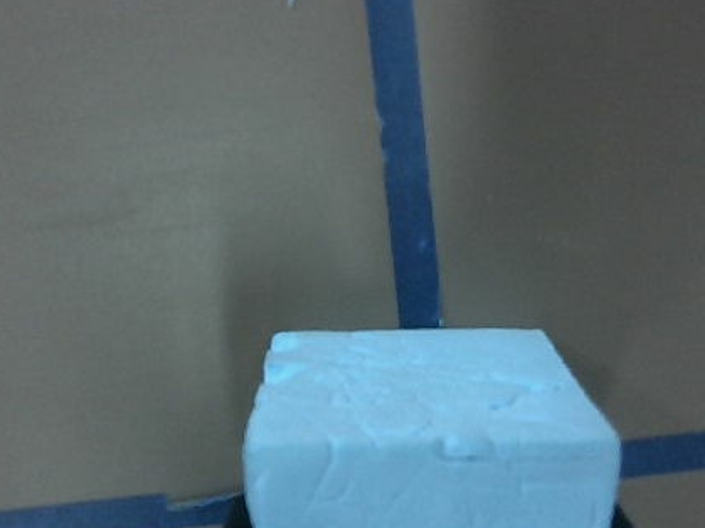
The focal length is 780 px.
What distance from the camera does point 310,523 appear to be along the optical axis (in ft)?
0.439

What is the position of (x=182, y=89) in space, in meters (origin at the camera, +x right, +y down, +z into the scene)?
(-0.039, -0.040, 0.178)

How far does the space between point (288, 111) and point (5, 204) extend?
0.070 meters

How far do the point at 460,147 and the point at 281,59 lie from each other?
0.149ft

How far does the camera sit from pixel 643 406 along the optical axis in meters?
0.195

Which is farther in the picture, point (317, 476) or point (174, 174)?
point (174, 174)

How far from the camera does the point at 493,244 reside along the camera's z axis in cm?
18.5

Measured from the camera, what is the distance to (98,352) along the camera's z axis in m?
0.192

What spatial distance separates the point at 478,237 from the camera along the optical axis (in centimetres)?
18.5

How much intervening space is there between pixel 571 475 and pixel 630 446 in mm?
72

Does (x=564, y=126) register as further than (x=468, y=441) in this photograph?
Yes

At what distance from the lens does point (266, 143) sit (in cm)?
18.0

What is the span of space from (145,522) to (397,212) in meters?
0.103

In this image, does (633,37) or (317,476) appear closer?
(317,476)

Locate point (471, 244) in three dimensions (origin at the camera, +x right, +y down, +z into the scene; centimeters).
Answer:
(2.8, -0.5, 18.5)

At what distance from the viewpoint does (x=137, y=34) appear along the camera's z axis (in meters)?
0.175

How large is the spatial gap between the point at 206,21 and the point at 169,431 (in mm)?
100

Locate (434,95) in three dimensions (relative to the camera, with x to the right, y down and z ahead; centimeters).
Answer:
(1.9, -3.9, 17.7)

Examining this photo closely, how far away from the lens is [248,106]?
178 mm

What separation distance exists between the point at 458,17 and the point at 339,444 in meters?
0.099

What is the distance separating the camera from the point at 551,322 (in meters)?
0.190
